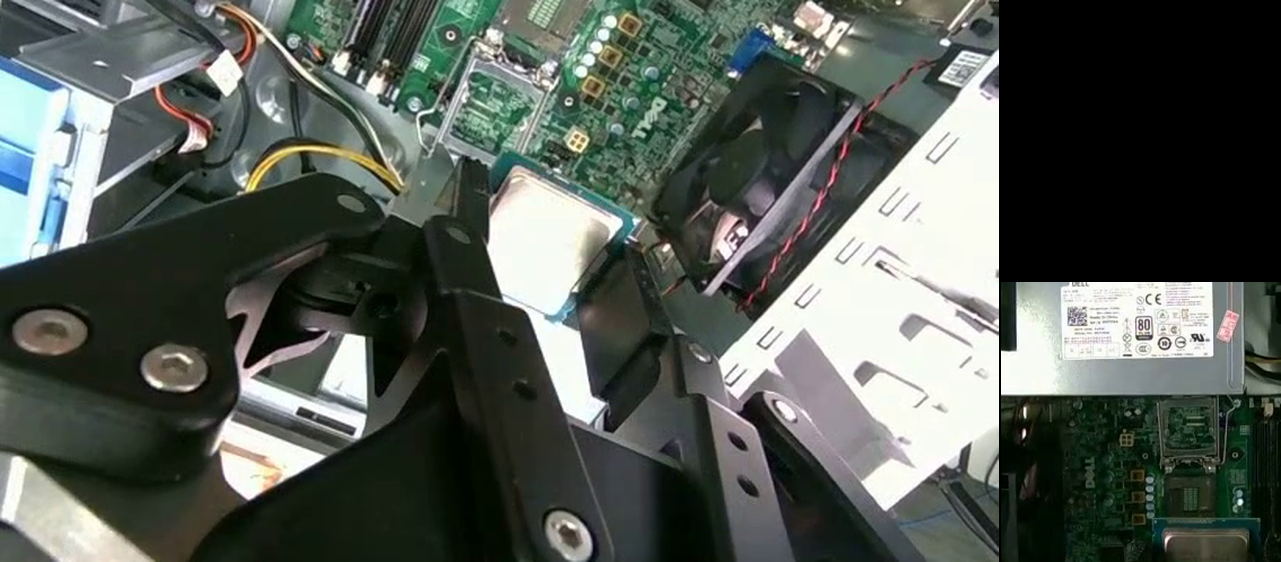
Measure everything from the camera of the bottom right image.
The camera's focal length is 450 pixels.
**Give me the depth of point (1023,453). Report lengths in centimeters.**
Roughly 29.0 centimeters from the viewpoint.

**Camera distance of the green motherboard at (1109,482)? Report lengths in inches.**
Roughly 15.0 inches from the viewpoint.

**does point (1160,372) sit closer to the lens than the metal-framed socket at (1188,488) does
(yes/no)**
Yes.

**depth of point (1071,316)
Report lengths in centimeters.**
The camera is 23.0 centimeters from point (1071,316).

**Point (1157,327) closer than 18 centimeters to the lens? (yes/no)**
No.

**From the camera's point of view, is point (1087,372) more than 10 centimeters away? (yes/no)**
Yes.

